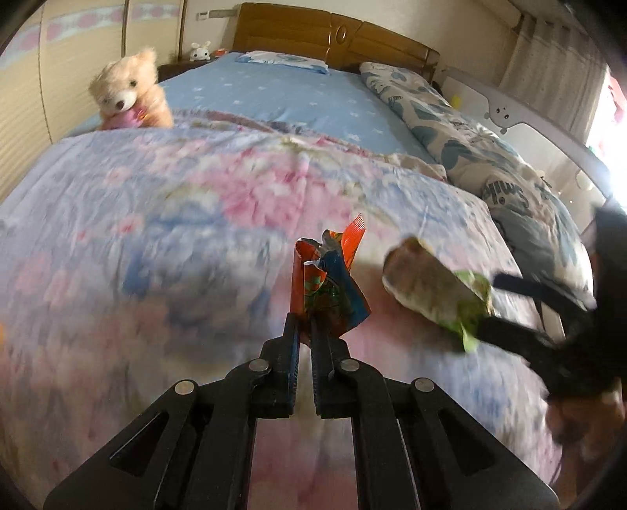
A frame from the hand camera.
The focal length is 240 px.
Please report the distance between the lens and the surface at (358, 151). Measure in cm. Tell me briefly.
Estimated at 45 centimetres.
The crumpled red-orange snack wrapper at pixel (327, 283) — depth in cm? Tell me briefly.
Around 10 centimetres.
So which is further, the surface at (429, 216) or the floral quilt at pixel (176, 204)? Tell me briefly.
Farther: the surface at (429, 216)
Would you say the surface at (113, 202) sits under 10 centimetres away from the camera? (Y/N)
N
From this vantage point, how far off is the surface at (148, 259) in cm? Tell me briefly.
Estimated at 16 centimetres.
